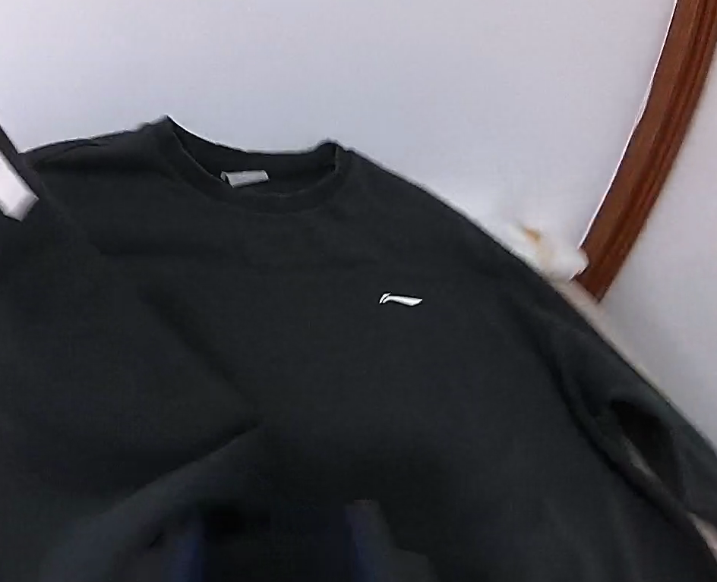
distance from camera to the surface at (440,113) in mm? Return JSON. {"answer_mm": 459}
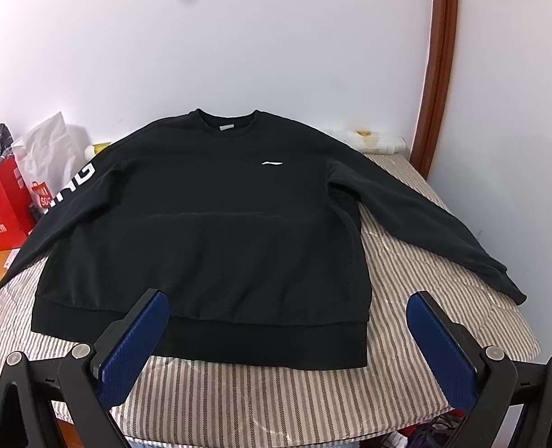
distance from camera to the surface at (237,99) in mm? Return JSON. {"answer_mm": 663}
